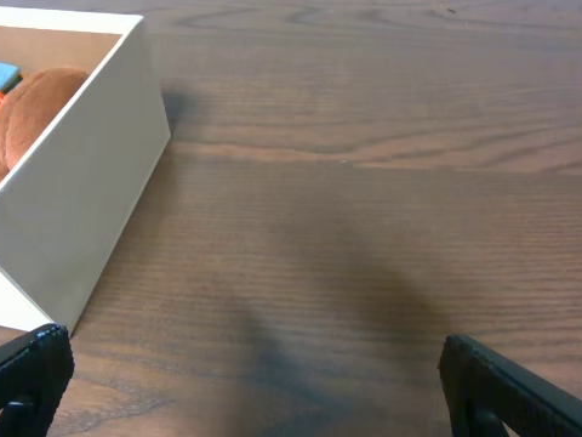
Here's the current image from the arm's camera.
**Tell me: the surface at (60, 243) or the surface at (454, 215), which is nearer the camera?**
The surface at (60, 243).

**Is the surface at (239, 154) further away from the camera than the surface at (52, 409)?**
Yes.

**Quick one: depth of the surface at (401, 300), in centimetres?**
Approximately 24.4 cm.

**Which of these is closer to the viewer: the surface at (321, 227) or the surface at (83, 199)?**
The surface at (83, 199).

